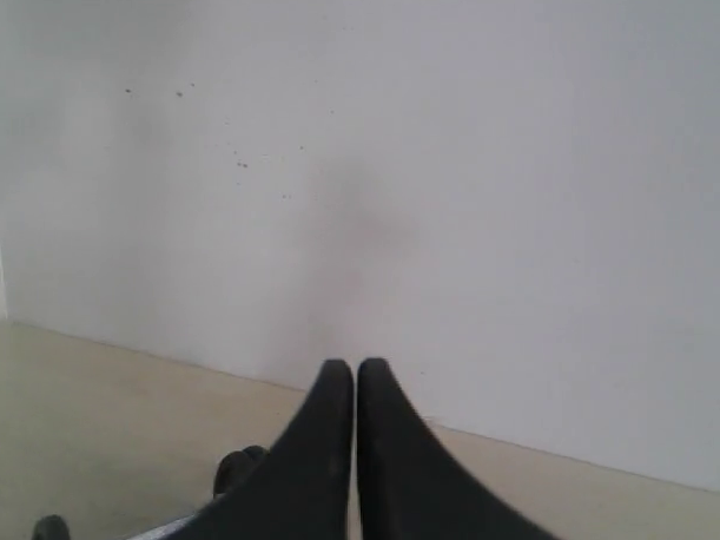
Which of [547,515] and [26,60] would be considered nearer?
[547,515]

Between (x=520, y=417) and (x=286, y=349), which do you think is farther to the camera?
(x=286, y=349)

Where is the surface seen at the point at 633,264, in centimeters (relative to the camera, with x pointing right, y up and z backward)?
(29.0, 0.6, -61.9)

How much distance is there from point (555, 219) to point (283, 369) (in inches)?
17.17

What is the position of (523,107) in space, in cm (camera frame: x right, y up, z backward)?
(17.5, 17.4, -61.7)

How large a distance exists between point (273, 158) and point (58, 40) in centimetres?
39.3

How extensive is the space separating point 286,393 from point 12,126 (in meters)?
0.62

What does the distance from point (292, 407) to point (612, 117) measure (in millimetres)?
538

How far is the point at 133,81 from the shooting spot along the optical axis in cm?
81.5

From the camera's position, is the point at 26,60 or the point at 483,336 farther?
the point at 26,60

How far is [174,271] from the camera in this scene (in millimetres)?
881

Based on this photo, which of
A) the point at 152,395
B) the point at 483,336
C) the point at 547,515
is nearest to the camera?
the point at 547,515

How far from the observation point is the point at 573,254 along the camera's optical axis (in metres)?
0.64

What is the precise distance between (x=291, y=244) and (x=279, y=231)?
0.079 feet

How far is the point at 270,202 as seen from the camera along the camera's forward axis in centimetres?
78.0

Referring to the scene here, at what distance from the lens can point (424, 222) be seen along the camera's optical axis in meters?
0.70

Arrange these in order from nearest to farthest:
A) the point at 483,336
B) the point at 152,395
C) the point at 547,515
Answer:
the point at 547,515 → the point at 483,336 → the point at 152,395

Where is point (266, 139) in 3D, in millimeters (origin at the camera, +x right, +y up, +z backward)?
(-122, 171, -755)

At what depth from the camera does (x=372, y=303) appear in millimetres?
760

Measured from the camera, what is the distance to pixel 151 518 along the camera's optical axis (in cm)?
59.4

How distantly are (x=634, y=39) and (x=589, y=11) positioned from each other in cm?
5.1

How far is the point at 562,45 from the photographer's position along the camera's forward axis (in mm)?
585

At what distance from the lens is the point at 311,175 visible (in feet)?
2.44
